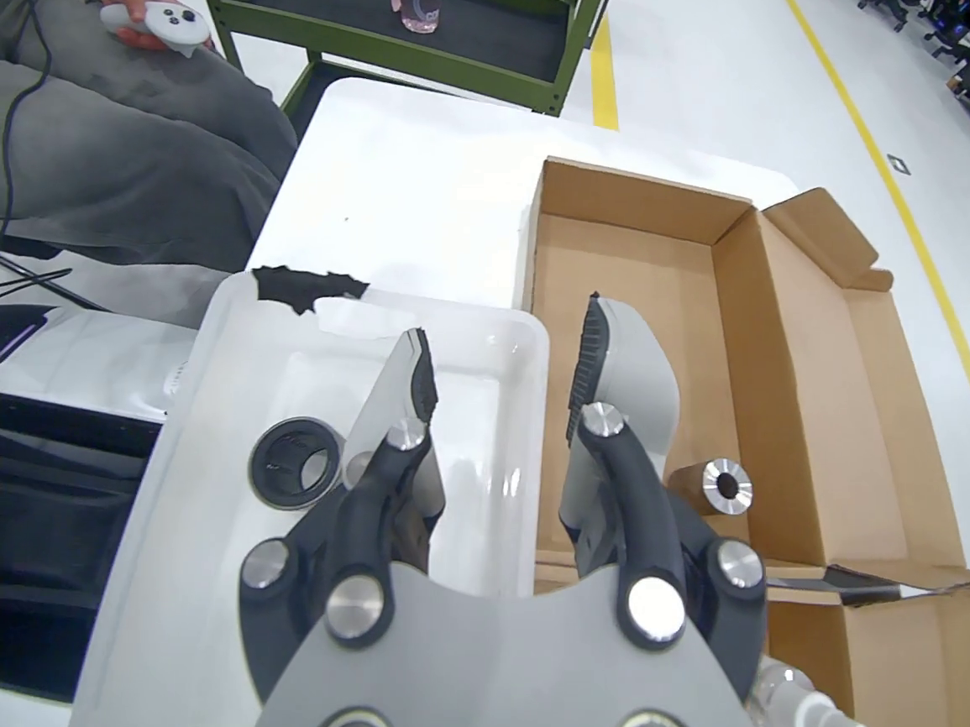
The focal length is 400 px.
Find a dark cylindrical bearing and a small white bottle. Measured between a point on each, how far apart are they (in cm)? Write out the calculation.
Dark cylindrical bearing: at (296, 457), depth: about 24.3 cm
Small white bottle: at (789, 712), depth: about 17.6 cm
Difference across the image: about 29.1 cm
Depth difference = 24.3 - 17.6 = 6.7 cm
Straight-line distance = sqrt(difference across the image^2 + depth difference^2) = sqrt(29.1^2 + 6.7^2) = 29.9 cm
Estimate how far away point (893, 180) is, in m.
1.72
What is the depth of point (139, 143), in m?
0.43
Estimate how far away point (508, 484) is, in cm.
26.7
